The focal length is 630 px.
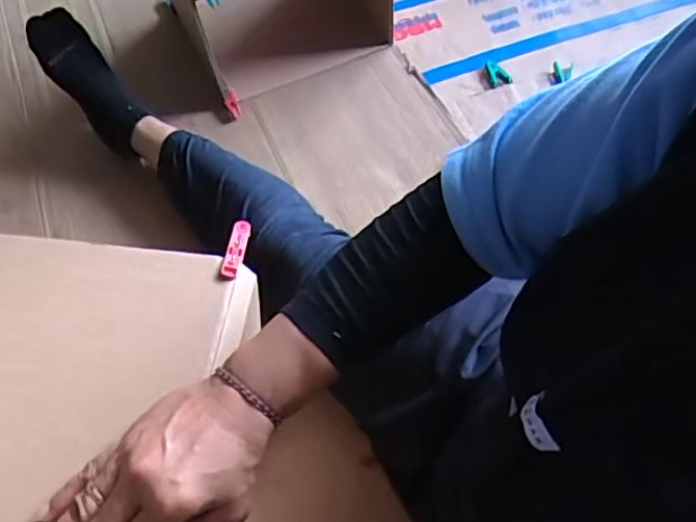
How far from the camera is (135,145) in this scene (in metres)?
0.82

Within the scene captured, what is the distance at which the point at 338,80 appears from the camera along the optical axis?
95.3 centimetres

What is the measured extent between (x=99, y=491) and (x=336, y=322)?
166mm

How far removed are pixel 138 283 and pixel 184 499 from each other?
0.591 ft

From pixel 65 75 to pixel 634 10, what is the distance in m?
0.87

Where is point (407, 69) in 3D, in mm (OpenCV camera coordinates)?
(92, -294, 961)

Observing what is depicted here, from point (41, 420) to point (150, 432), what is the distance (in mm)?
94

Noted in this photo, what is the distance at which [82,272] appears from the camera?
0.46 meters

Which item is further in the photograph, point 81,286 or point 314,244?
point 314,244

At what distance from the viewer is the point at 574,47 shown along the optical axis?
3.124 feet

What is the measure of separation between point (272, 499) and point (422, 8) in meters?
0.79

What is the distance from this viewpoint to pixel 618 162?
0.30 metres

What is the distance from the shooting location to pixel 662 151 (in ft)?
0.93

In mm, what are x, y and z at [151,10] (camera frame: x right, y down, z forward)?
(-318, -403, 1010)

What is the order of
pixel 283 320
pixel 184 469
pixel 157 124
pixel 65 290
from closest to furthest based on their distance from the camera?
pixel 184 469 → pixel 283 320 → pixel 65 290 → pixel 157 124

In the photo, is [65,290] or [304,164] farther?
[304,164]

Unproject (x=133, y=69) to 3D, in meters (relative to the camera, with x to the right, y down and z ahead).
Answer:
(-0.358, -0.319, 1.044)

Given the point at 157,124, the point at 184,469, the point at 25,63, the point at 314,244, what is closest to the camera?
the point at 184,469

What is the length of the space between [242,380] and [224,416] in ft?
0.08

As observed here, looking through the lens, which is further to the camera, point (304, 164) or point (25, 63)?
point (25, 63)

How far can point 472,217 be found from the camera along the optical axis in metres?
0.39

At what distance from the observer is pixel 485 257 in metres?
0.40

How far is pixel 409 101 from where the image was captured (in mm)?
925
